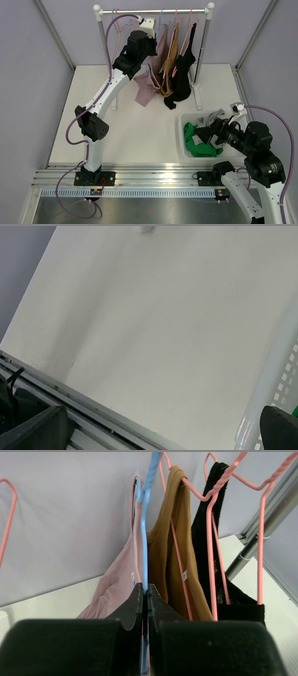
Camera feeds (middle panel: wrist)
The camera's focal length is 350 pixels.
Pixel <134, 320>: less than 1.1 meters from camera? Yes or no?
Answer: yes
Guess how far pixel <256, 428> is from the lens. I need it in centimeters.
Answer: 32.0 centimeters
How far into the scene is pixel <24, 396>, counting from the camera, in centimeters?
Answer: 70.0 centimeters
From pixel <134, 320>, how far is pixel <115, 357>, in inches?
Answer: 2.9 inches
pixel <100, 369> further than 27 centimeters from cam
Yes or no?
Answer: yes
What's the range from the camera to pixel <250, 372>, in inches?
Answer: 17.9 inches
